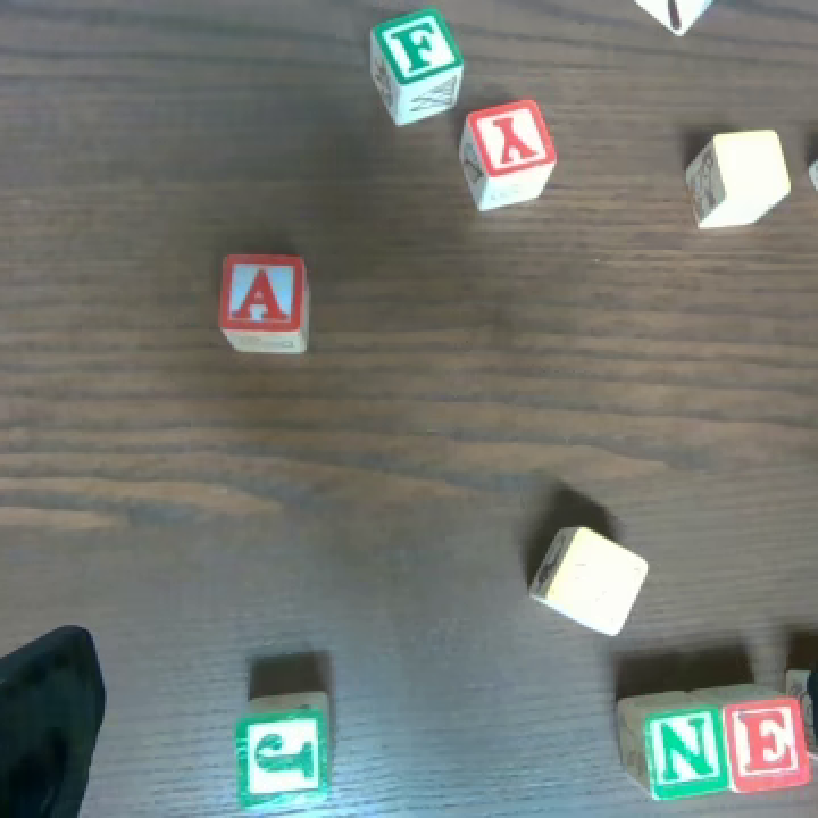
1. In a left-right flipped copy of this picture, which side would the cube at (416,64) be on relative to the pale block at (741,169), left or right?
right
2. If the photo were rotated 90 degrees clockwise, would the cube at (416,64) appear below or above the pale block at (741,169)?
above
